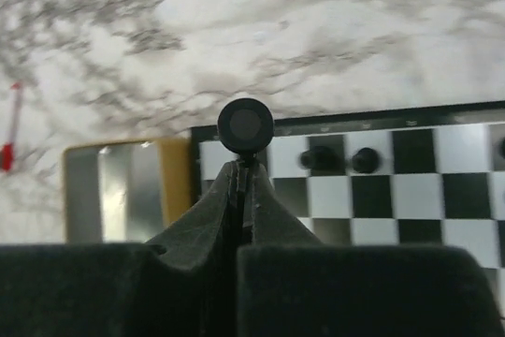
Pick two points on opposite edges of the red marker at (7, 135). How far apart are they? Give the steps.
Real span ≈ 10.4 cm
Edge pixels: (3, 170), (15, 84)
Apparent span = √((15 − 3)² + (170 − 84)²) = 87 px
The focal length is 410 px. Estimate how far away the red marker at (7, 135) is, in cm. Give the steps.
Distance from the camera = focal length × real span ÷ apparent span = 410 × 10.4 ÷ 87 = 49.0 cm
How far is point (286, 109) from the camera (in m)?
0.346
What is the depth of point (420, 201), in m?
0.286
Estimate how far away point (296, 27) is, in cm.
34.5
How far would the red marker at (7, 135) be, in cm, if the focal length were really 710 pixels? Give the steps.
Distance from the camera = focal length × real span ÷ apparent span = 710 × 10.4 ÷ 87 = 84.9 cm
